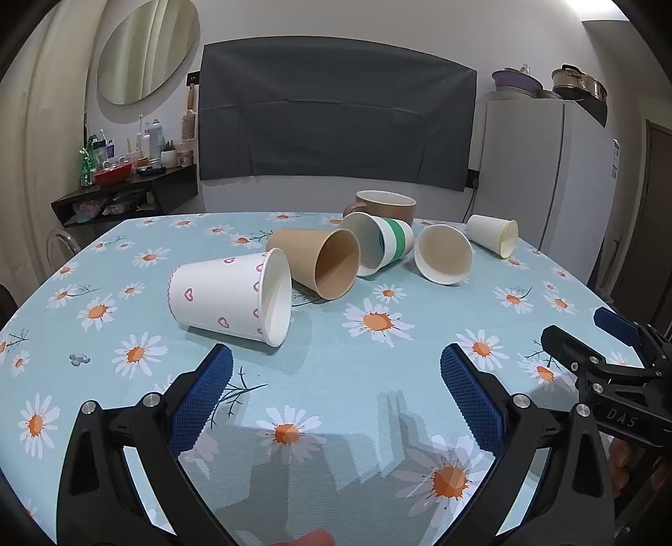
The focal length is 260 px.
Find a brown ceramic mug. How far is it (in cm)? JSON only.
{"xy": [384, 206], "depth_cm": 36.0}
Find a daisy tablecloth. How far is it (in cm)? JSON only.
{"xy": [336, 336], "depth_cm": 21.3}
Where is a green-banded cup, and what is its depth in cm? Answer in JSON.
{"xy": [378, 244], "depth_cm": 28.0}
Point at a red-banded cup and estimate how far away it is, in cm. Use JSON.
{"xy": [443, 254], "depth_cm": 30.5}
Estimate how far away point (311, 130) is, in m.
0.88
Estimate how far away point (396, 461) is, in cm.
11.8
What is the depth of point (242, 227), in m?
0.43
